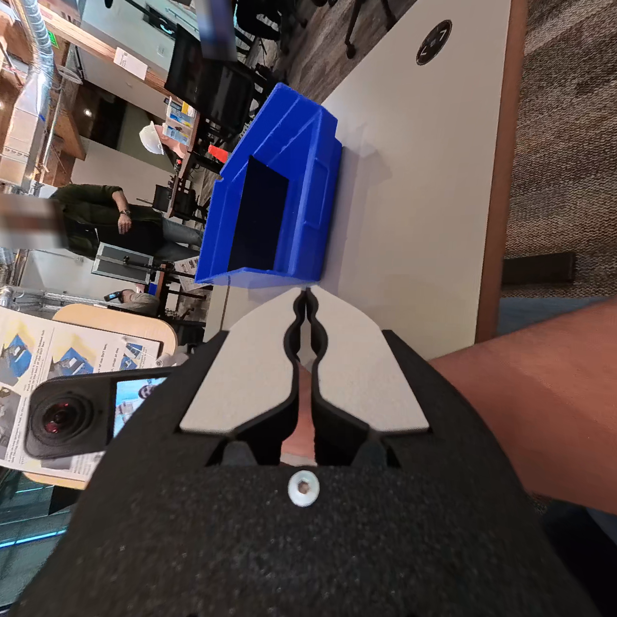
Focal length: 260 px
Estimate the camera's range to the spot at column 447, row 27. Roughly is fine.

roughly 0.23 m

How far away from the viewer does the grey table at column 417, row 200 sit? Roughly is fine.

roughly 0.23 m

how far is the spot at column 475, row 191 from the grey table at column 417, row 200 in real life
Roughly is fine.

roughly 0.05 m

